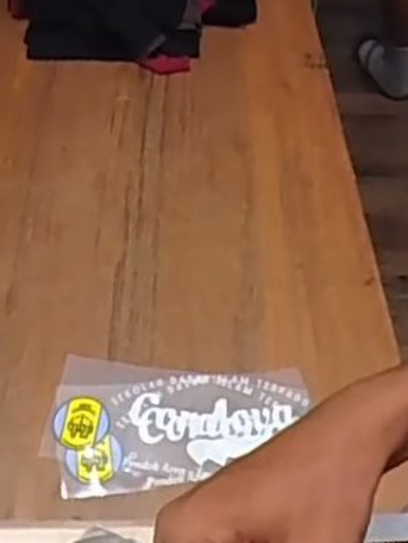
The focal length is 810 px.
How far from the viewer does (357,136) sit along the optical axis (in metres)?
2.162

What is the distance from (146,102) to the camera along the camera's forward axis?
1.062 metres

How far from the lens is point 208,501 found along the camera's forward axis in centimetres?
35.8

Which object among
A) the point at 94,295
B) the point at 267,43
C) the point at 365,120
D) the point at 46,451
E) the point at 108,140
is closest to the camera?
the point at 46,451

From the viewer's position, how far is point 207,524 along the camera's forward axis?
0.353 meters

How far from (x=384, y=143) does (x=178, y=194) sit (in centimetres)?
133.4

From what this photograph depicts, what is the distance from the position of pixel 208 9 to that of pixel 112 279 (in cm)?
49.0

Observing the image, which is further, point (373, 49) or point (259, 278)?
point (373, 49)

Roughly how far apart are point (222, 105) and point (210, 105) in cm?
1.8

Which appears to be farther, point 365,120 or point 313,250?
point 365,120

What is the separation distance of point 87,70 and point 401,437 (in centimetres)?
81.6

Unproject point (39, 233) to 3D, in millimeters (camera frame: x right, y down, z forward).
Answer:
(-190, -44, 927)

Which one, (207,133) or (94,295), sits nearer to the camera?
(94,295)

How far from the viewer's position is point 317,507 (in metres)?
0.350

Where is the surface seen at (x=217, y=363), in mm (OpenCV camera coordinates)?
(13, 94, 844)

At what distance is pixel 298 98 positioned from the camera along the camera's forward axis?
1.102m

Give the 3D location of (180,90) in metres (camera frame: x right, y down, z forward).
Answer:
(-0.031, -0.247, 1.080)

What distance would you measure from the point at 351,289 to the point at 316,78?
0.364m

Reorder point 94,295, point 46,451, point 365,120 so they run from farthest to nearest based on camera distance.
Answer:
point 365,120, point 94,295, point 46,451

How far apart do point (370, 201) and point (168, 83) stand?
1.052 metres

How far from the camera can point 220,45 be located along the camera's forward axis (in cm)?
117.3

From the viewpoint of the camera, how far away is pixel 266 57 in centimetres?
116.7

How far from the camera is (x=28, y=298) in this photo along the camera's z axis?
2.874 feet
